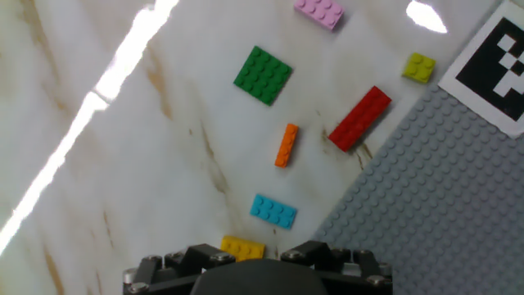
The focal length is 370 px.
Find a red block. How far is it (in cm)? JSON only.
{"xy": [373, 103], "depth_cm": 25.5}
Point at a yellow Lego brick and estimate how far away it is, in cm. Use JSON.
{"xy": [244, 249], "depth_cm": 27.1}
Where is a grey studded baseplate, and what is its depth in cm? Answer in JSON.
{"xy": [428, 210], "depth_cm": 26.2}
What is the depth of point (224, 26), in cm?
27.4
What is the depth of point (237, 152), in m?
0.28
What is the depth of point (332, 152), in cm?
27.0
